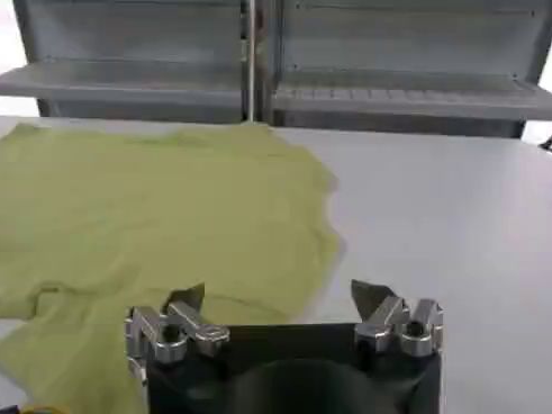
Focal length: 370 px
z offset the surface at (x=17, y=178) from the surface at (x=273, y=248):
11.6 cm
z offset the surface at (x=222, y=69) from the surface at (x=81, y=155):
84.8 cm
z offset the surface at (x=114, y=25) from the surface at (x=114, y=215):
99.2 cm
